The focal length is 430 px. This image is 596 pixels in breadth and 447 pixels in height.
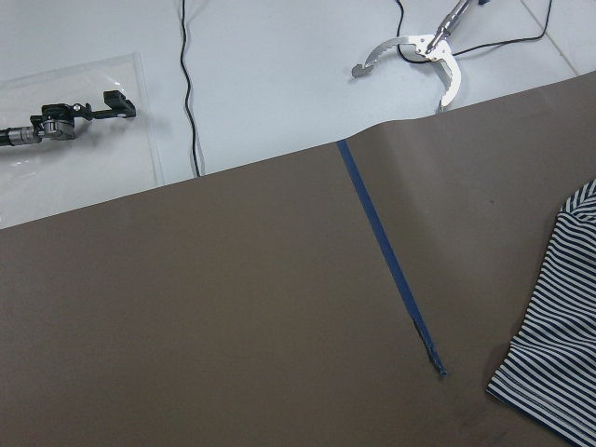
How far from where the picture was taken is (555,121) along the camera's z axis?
0.475m

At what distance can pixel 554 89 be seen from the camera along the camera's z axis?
0.492 metres

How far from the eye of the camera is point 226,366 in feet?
1.220

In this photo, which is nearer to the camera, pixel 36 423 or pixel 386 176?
pixel 36 423

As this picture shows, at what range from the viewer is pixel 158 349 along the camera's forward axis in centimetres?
37.8

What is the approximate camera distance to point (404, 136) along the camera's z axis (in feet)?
1.528

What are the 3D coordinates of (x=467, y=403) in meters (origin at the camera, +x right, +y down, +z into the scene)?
(0.141, 0.148, 0.359)

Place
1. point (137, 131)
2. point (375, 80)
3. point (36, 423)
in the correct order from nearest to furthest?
point (36, 423)
point (137, 131)
point (375, 80)

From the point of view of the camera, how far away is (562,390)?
1.187 feet

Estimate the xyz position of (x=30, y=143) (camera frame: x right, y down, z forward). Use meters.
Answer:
(-0.343, -0.105, 0.553)

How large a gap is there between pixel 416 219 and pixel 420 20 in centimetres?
41.2

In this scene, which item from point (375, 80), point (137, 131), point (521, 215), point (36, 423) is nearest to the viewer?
point (36, 423)

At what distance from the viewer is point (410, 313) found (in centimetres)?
39.0

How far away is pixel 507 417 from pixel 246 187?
31.1cm

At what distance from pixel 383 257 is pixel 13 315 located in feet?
1.125

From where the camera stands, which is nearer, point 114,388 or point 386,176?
point 114,388

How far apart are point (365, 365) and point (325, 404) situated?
0.047m

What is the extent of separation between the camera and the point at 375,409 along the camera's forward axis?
35.7cm

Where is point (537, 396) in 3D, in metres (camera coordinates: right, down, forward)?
(0.200, 0.142, 0.361)

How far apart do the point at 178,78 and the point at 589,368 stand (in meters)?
0.599

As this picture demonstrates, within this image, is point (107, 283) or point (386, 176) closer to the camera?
point (107, 283)

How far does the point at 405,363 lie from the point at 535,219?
0.198 m

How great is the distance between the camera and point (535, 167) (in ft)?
1.482
